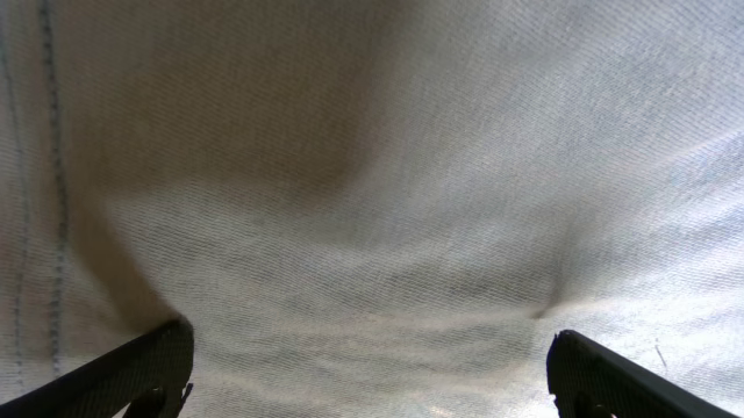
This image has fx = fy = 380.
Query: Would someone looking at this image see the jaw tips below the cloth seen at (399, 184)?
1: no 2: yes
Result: 2
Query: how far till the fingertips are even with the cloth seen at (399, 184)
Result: 0.2 in
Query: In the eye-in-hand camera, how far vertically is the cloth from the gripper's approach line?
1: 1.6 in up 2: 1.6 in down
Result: 1
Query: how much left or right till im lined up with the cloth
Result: 0.3 in right
